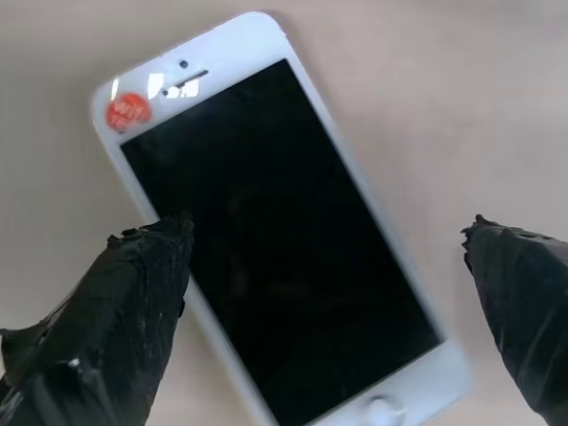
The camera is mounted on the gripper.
1. Estimate how far from the lens point [508, 71] is. No need to be exact. Tell me briefly.
Roughly 0.12 m.
2. I need the actual distance from point [61, 7] to point [496, 186], not the on-screen one. No need to be exact. Tell me briefly.
Looks like 0.13 m.
3. For this image, determine the depth of point [291, 274]. No need to be exact. Tell me briefly.
The depth is 0.11 m.
4. how far is it point [508, 71] to point [180, 27]
No need to be exact. Tell me briefly.
Just about 0.10 m.
5. Say the depth of point [277, 111]. No need to be exact. Tell me briefly.
It's roughly 0.11 m from the lens.
